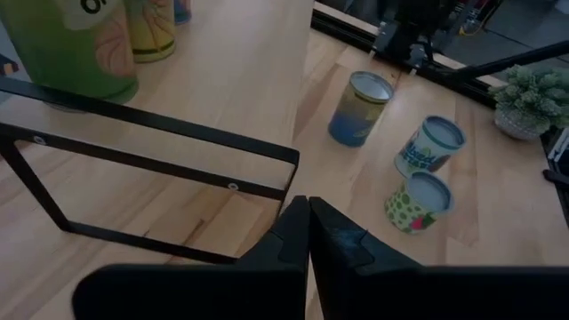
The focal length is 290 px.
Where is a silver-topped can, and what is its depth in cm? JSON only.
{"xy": [437, 140], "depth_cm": 39.2}
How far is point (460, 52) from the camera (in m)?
3.178
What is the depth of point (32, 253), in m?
0.271
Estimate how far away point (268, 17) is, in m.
0.367
